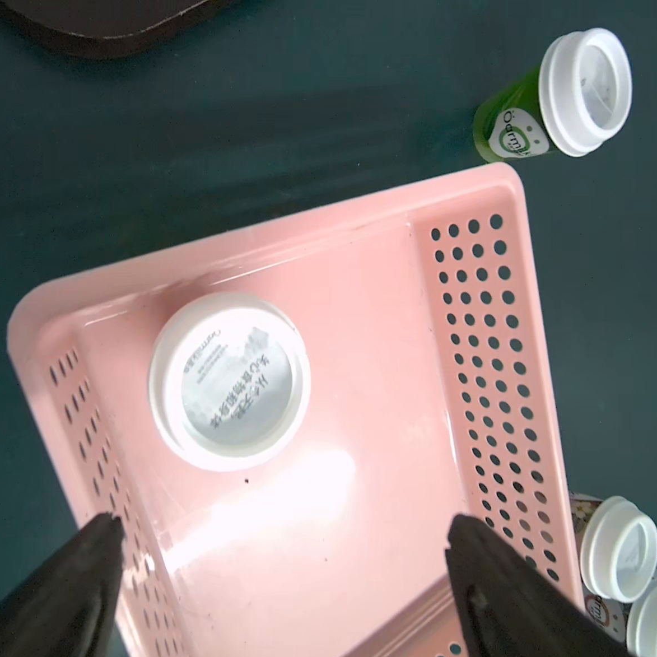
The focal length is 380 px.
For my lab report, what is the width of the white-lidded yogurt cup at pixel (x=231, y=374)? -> 6.6 cm
